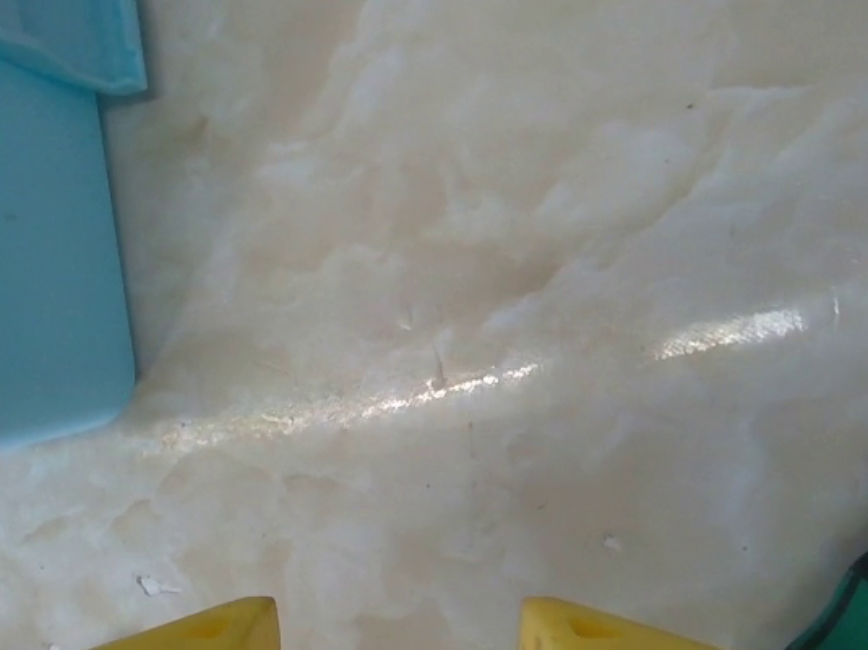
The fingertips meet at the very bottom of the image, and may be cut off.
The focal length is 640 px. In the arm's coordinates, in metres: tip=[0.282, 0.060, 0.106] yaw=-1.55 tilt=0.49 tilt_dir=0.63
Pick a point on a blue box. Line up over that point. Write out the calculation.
Blue box: at (2, 333)
Going straight down, the gripper lands at: (492, 491)
Offset right in the picture ≈ -0.110 m
Offset up in the picture ≈ 0.045 m
Picture right, in the arm's axes = (cos(yaw), sin(yaw)) = (cos(-1.55), sin(-1.55)) = (0.021, -1.000)
Picture up, in the arm's axes = (-sin(yaw), cos(yaw)) = (1.000, 0.021)
Move = offset right · picture right + offset up · picture up = -0.110 · (0.021, -1.000) + 0.045 · (1.000, 0.021) = (0.043, 0.111) m
Goal = tip + move = (0.282, 0.060) + (0.043, 0.111) = (0.325, 0.171) m
Distance to move = √(0.043² + 0.111²) = 0.119 m
Lined up to begin with (within 0.02 m)? 0.119 ≥ 0.02, so no
